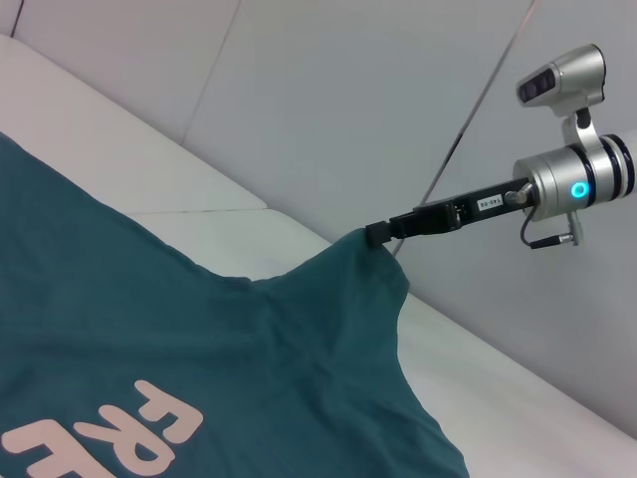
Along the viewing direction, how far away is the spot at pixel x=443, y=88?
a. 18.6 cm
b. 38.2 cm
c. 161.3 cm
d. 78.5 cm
d. 78.5 cm
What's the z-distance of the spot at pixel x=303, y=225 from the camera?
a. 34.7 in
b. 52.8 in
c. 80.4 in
a. 34.7 in
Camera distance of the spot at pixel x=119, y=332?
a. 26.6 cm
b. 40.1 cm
b. 40.1 cm
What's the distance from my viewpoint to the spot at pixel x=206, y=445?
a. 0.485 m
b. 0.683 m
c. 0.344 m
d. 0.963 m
c. 0.344 m
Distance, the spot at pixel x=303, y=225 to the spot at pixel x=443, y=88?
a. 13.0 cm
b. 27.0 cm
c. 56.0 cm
b. 27.0 cm
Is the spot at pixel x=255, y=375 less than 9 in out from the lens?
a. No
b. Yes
a. No
